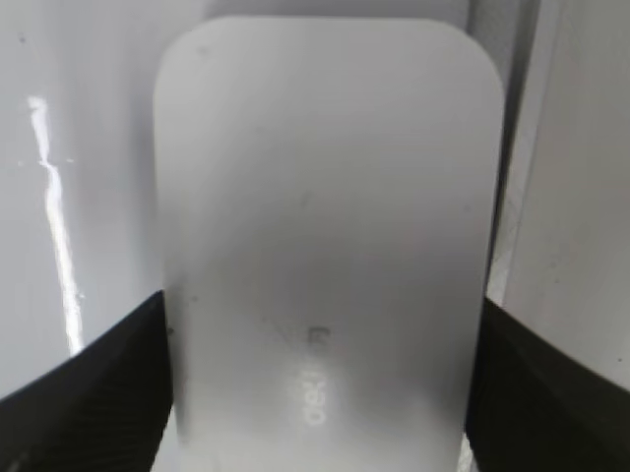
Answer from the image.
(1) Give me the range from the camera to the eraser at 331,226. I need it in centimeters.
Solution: That's 9.3 cm.
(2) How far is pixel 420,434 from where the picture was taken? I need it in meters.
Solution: Its depth is about 0.105 m.
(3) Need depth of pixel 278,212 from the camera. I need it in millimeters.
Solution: About 93 mm.
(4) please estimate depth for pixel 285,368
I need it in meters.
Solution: Depth: 0.102 m.
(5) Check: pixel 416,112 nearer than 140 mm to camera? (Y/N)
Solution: Y
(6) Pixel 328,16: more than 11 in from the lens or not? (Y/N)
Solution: N
